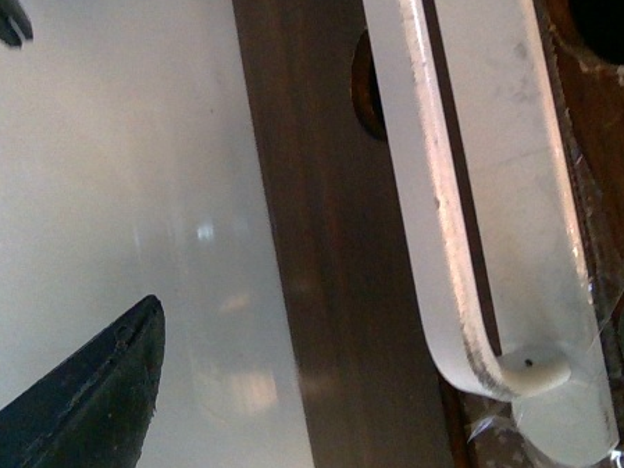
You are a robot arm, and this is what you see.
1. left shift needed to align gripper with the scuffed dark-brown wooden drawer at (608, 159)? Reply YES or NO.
NO
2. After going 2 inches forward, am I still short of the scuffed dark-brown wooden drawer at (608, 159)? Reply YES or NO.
NO
